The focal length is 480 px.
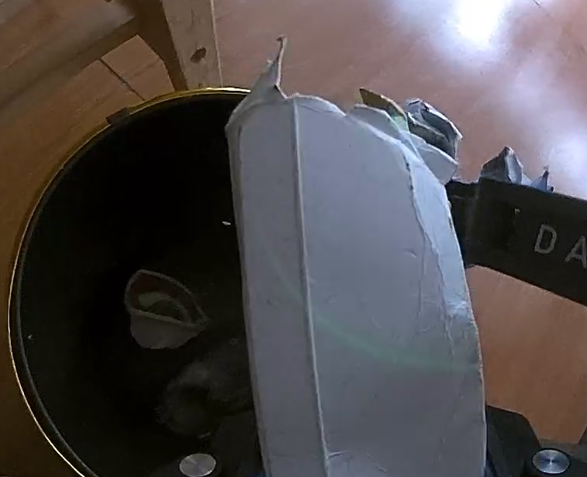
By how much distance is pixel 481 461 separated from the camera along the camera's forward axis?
0.075 meters

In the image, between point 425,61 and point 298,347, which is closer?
point 298,347

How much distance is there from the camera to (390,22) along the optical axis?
2.489ft

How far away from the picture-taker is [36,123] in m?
0.491

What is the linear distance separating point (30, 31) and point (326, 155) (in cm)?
59.4

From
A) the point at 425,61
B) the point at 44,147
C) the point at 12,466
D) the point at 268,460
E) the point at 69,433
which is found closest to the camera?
the point at 268,460

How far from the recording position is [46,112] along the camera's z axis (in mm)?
499

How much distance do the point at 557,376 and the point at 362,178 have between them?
681 millimetres

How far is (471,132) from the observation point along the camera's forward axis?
73.1 centimetres

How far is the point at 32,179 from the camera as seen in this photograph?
0.474m

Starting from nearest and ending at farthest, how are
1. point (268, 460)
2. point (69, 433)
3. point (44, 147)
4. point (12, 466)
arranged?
point (268, 460), point (69, 433), point (12, 466), point (44, 147)

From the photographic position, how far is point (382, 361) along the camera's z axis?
81 mm

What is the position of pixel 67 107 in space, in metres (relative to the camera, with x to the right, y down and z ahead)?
(-0.273, -0.154, 0.508)

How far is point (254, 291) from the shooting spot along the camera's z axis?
0.086m

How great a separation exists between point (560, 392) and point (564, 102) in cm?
59.5

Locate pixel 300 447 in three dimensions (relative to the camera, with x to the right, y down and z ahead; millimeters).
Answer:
(0, 37, 78)

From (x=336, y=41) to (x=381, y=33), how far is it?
0.306 feet

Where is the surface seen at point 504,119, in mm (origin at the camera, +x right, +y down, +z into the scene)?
(366, -216, 767)

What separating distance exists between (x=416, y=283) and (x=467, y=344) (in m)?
0.015

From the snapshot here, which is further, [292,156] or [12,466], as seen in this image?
[12,466]

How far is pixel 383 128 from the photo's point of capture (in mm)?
92

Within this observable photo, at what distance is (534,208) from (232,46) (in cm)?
61.9
